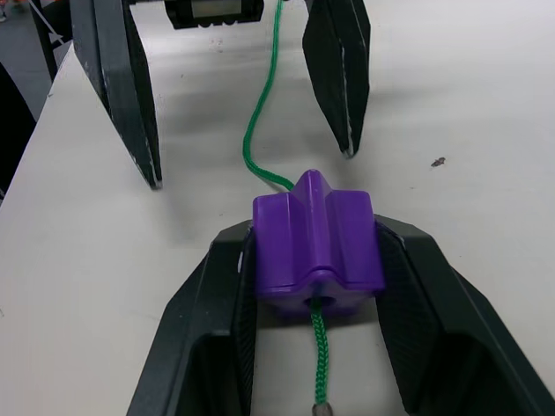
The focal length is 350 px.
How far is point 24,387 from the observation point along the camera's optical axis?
83 mm

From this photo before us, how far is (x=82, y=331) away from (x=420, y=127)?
137 millimetres

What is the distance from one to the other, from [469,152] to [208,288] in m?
0.115

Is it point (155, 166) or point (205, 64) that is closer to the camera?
point (155, 166)

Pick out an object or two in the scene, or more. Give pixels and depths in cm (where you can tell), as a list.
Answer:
- purple block [320, 247]: 7.4 cm
- green lace [252, 127]

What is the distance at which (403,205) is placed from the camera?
0.115 m

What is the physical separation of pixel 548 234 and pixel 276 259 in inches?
3.59

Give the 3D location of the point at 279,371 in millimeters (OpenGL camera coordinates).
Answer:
(1, -40, -84)

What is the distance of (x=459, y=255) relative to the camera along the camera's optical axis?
0.104 m

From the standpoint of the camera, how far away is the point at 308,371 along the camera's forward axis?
84mm

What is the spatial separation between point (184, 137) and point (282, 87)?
5.2cm

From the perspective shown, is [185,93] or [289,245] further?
[185,93]

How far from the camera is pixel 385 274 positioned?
80 mm

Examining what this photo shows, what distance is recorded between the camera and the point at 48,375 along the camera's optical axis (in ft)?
0.278

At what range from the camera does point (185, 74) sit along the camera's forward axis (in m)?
0.165

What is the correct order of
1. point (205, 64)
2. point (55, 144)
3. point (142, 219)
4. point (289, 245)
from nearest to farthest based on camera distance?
point (289, 245)
point (142, 219)
point (55, 144)
point (205, 64)

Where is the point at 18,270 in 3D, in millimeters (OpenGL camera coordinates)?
(-77, -19, -103)

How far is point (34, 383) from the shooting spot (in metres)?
0.084
